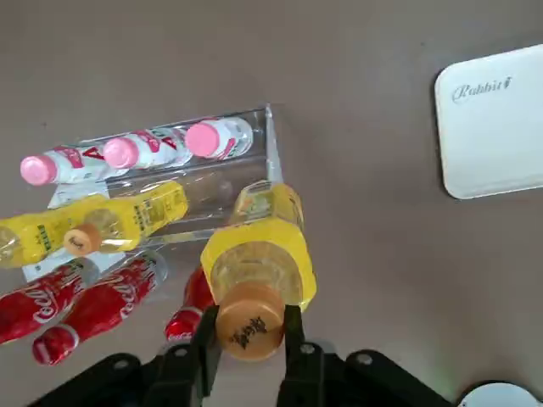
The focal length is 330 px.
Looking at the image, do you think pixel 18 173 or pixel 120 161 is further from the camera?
pixel 18 173

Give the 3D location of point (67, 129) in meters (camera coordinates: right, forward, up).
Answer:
(-0.393, 0.624, 0.145)

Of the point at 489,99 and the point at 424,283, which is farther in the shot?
the point at 424,283

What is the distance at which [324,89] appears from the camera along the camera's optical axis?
21.75 inches

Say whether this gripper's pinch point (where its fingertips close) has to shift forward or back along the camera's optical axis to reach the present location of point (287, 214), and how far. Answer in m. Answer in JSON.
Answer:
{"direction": "forward", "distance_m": 0.062}

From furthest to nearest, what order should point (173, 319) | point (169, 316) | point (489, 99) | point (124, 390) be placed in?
point (169, 316) → point (489, 99) → point (173, 319) → point (124, 390)

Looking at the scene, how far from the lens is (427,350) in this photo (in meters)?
0.63

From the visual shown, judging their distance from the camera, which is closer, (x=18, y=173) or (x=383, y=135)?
(x=383, y=135)

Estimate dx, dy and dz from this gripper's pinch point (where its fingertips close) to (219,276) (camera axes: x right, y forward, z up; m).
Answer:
(-0.018, 0.008, 0.019)

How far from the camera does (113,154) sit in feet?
1.34

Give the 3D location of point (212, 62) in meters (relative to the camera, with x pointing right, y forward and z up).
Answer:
(-0.104, 0.565, 0.247)

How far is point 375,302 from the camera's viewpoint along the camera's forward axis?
0.62 meters

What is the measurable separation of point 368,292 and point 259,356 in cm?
53.1

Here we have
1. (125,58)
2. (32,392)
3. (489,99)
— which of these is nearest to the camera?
(489,99)

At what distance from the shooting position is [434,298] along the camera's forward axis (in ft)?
1.99

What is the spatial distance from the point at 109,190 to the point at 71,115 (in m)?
0.16

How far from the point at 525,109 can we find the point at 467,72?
0.11 meters

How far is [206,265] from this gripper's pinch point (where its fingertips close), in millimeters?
39

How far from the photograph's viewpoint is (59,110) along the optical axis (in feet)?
2.03

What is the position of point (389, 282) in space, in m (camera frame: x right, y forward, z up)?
(0.219, 0.611, -0.145)

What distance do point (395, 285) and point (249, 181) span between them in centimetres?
33.3

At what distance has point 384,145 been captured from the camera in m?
0.56

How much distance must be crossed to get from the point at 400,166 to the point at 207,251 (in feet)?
1.55

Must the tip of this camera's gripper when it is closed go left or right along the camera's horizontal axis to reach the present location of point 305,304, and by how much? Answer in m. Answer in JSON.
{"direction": "right", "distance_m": 0.026}

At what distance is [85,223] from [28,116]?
455 mm

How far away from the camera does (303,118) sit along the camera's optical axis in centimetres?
56.7

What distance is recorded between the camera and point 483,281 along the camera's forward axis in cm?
59.0
